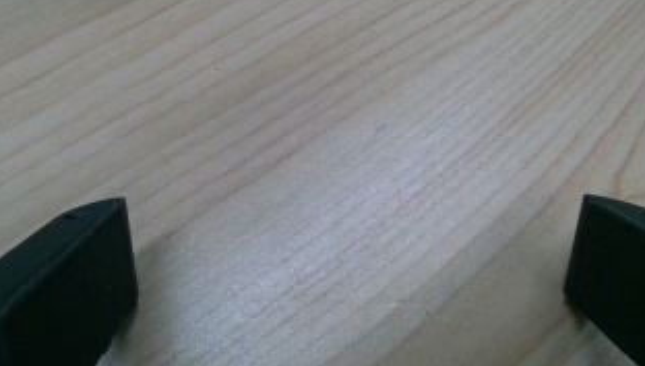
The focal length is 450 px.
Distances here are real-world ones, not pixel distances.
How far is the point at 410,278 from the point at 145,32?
0.110 meters

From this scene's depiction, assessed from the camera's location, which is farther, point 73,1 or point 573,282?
point 73,1

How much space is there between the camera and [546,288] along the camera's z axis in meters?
0.111

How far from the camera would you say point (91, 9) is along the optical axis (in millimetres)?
144

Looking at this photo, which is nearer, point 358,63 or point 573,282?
point 573,282

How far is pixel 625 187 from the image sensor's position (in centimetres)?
12.4

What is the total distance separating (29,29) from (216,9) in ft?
0.197

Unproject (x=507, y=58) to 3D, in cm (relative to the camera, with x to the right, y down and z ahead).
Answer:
(5.8, -3.9, 14.4)

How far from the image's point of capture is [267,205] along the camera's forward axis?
0.117 m

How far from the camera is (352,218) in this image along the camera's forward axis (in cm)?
11.7

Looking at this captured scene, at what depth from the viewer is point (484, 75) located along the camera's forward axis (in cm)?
14.0

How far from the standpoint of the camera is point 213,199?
0.384ft

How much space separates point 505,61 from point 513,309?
0.255ft

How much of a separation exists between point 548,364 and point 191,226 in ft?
0.297

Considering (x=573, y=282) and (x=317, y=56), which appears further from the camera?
(x=317, y=56)

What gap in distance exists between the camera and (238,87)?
0.439 ft

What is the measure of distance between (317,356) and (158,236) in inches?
1.93

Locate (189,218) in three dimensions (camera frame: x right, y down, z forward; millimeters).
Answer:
(-35, 9, 115)

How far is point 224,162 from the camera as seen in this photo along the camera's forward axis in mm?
122

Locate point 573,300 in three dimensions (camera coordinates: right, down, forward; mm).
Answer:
(57, 27, 104)
